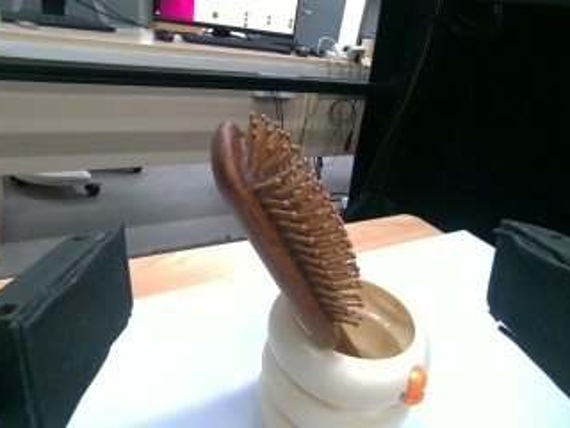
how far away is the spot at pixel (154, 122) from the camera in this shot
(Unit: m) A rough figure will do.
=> about 1.32 m
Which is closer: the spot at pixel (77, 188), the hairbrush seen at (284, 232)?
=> the hairbrush seen at (284, 232)
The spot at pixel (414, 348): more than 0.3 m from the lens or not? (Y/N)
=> N
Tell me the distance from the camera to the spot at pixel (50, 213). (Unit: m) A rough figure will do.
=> about 1.58 m
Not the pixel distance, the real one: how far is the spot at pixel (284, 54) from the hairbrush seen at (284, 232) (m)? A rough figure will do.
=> about 1.51 m
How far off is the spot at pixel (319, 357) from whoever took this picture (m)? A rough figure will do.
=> about 0.21 m
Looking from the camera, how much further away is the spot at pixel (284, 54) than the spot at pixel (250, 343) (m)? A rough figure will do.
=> about 1.20 m
